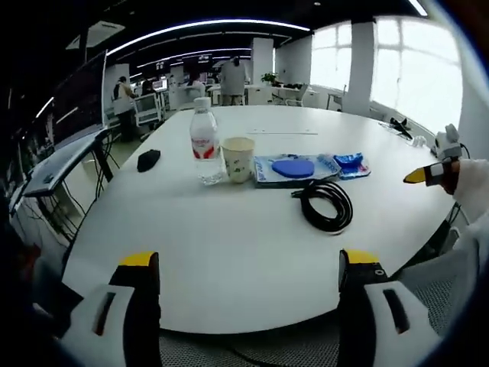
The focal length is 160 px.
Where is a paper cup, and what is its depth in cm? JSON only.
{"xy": [237, 148], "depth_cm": 31.4}
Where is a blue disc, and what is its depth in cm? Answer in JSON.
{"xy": [298, 168], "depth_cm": 36.7}
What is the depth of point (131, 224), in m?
0.24
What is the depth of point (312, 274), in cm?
18.2
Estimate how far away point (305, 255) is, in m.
0.21
